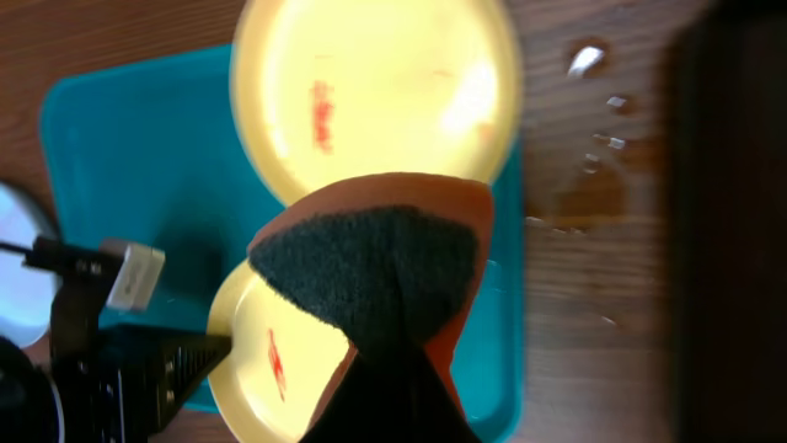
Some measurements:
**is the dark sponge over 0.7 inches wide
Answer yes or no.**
Yes.

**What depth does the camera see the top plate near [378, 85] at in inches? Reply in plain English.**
As far as I can tell, the top plate near [378, 85] is 10.2 inches from the camera.

